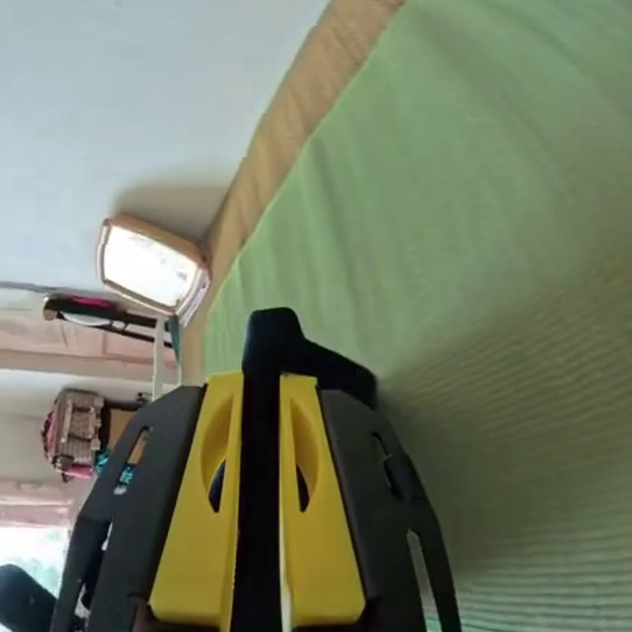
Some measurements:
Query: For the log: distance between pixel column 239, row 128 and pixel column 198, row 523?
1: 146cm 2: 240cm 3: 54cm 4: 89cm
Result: 4
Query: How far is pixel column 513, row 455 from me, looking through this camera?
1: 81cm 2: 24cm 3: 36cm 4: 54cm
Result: 2
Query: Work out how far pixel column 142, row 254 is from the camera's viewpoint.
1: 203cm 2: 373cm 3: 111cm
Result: 3
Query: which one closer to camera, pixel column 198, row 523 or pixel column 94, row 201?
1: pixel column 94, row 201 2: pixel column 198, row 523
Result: 2
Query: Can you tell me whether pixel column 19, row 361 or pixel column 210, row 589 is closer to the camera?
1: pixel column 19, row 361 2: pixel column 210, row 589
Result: 2
